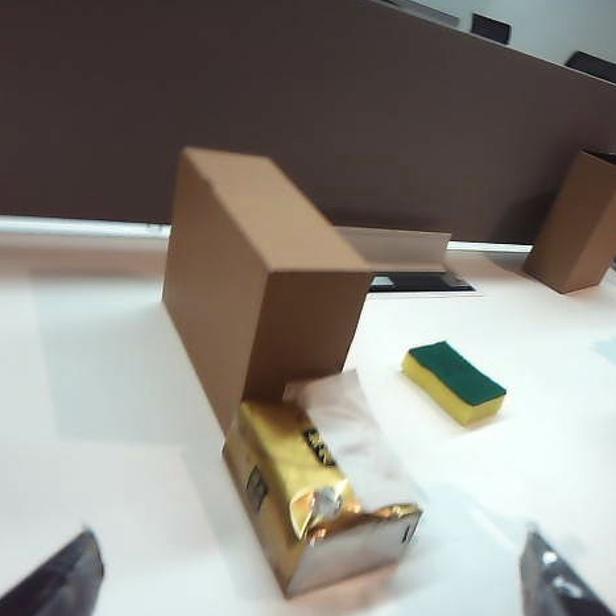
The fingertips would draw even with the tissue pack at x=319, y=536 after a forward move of 206 mm.
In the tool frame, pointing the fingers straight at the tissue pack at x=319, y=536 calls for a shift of 24 mm left and 236 mm down.
